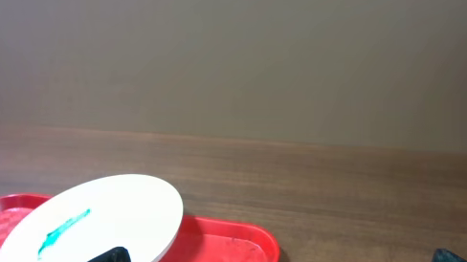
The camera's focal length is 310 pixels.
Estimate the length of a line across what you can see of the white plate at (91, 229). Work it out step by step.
True size ≈ 18.2 cm
Opposite edges: (2, 245), (182, 218)
Apparent size = √((182 − 2)² + (245 − 218)²) = 182 px
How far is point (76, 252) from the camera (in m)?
0.34
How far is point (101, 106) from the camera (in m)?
0.66
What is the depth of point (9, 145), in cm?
61.4
